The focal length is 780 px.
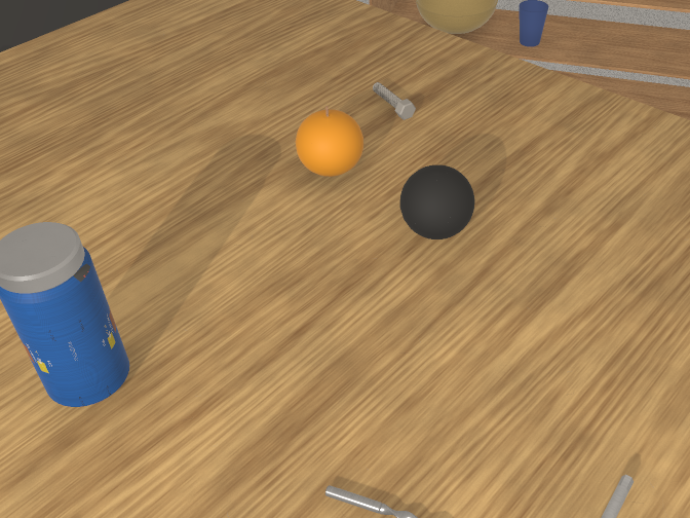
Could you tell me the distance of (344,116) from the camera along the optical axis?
758 mm

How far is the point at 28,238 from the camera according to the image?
525 millimetres

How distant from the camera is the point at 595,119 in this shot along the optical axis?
83.9cm

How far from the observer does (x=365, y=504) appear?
1.664ft

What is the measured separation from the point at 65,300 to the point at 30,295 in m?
0.021

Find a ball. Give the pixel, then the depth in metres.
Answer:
[436,201], 0.660 metres

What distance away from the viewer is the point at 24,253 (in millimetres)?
514

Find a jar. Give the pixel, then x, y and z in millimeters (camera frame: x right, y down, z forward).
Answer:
(60, 312), at (-187, 35, 519)

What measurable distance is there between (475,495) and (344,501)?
87 mm

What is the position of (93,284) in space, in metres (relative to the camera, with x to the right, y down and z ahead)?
(-0.170, 0.017, 0.537)

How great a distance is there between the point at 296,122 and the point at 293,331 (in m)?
0.312

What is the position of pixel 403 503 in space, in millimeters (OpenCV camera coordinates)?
(38, 161, 513)

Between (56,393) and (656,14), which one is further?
(656,14)

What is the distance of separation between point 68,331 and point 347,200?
311mm

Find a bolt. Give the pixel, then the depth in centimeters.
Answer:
(399, 105), 84.9 centimeters

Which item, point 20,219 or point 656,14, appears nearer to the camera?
point 20,219

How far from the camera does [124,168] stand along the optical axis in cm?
81.5

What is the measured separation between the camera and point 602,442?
53.8 centimetres

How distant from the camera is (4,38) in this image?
1.727 meters
